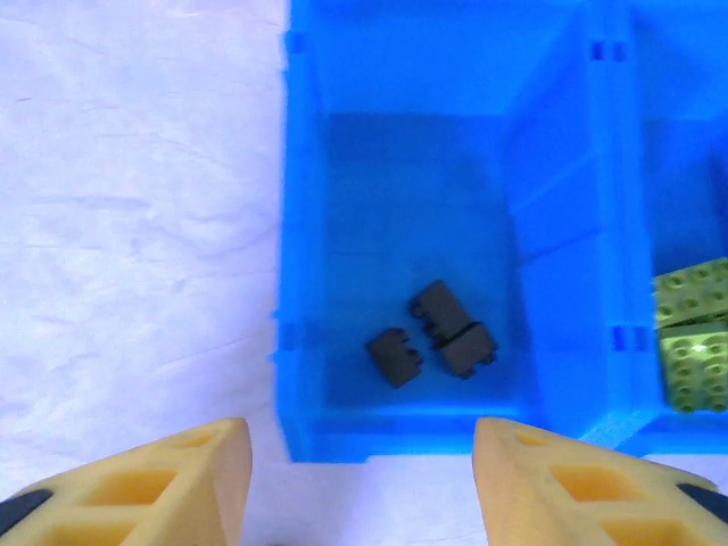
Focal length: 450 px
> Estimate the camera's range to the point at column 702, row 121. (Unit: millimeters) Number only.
319
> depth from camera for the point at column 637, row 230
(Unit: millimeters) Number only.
196
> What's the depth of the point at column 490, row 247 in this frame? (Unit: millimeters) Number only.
305
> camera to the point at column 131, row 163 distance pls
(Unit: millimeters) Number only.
310
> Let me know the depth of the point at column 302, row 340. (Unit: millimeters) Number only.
194
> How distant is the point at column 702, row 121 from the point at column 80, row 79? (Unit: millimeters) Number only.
449
